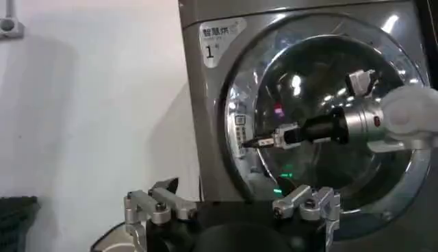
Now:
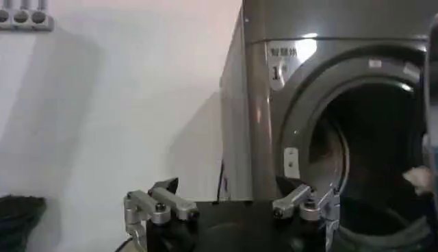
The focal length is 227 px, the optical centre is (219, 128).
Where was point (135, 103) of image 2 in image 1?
[112, 98]
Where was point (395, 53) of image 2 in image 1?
[324, 20]
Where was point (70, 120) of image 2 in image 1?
[52, 122]
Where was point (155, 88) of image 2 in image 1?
[130, 82]
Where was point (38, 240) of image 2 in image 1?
[36, 236]
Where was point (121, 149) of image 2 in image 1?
[104, 144]
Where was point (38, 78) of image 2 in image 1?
[16, 85]
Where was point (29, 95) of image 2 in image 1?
[9, 102]
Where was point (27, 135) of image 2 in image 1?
[13, 141]
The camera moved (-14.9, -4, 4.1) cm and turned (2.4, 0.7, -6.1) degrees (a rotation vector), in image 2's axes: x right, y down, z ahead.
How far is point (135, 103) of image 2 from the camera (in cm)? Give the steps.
Same point in image 1: (112, 98)
Lens distortion: small
With the camera's turn undone = (112, 98) rotated by (-2.4, -0.7, 6.1) degrees = (113, 96)
Disparity in x = 113 - 135 = -22 px
Pixels from centre = 113 - 219 = -106 px
Depth = (focal length × move right - pixels from centre × move ahead) / disparity = (227 × (-14.9) - (-106) × 4.1) / (-22) = (-3382.3 - (-434.6)) / (-22) = -2947.7 / (-22) = 134.0 cm
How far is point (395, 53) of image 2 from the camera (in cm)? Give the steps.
Same point in image 1: (324, 20)
Lens distortion: small
With the camera's turn undone = (324, 20) rotated by (-2.4, -0.7, 6.1) degrees = (329, 43)
Disparity in x = 329 - 395 = -66 px
Pixels from centre = 329 - 219 = 110 px
Depth = (focal length × move right - pixels from centre × move ahead) / disparity = (227 × (-14.9) - 110 × 4.1) / (-66) = (-3382.3 - 451) / (-66) = -3833.3 / (-66) = 58.1 cm
